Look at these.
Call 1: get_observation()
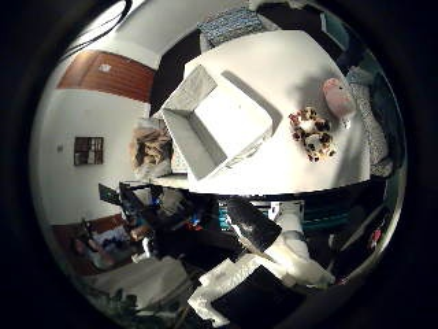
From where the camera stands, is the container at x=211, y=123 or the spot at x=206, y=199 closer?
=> Looks like the container at x=211, y=123.
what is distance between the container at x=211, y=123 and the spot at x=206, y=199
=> About 108 centimetres apart.
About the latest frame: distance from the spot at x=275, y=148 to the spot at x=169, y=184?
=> Straight line: 84 centimetres.
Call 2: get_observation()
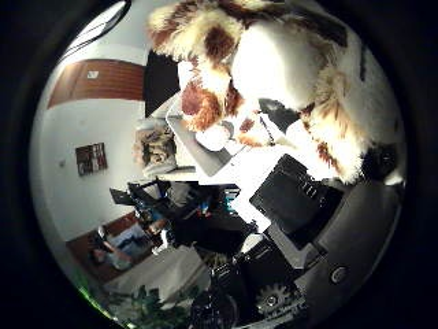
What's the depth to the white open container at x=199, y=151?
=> About 41 centimetres.
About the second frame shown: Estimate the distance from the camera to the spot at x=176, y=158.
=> It's roughly 114 centimetres from the lens.
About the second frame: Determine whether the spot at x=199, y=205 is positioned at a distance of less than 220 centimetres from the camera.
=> yes
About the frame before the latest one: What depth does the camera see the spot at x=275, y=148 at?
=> I'd estimate 31 centimetres.
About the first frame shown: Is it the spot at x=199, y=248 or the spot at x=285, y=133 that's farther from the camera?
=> The more distant is the spot at x=199, y=248.
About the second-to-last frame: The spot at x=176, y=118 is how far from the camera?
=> It's 38 centimetres away.
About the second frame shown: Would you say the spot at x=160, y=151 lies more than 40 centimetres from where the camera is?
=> yes
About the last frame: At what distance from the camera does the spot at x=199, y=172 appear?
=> I'd estimate 56 centimetres.
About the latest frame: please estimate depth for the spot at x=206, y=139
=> The depth is 38 centimetres.
